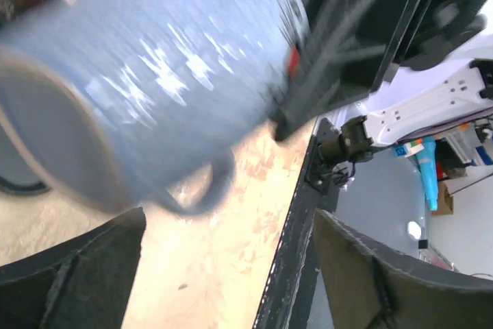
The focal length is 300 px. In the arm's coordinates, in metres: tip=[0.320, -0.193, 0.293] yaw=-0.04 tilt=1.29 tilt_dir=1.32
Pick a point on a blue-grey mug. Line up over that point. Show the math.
Blue-grey mug: at (130, 85)
Spot straight below the gripper: (105, 255)
Offset right in the picture ≈ -0.067 m (measured parallel to the ground, though from here the point appears right of the landing spot)
Offset up in the picture ≈ 0.014 m
Picture right, in the arm's axes = (cos(yaw), sin(yaw)) = (cos(-0.04), sin(-0.04)) = (0.999, -0.040)
Picture up, in the arm's axes = (-sin(yaw), cos(yaw)) = (0.040, 0.999)
Move = offset right * picture right + offset up * picture up = -0.067 * (0.999, -0.040) + 0.014 * (0.040, 0.999) = (-0.066, 0.017) m
Goal = tip + move = (0.320, -0.193) + (-0.066, 0.017) = (0.254, -0.176) m
Distance to move = sqrt((-0.066)^2 + 0.017^2) = 0.068 m
Lined up before the move (within 0.02 m)? 0.068 >= 0.02, so no
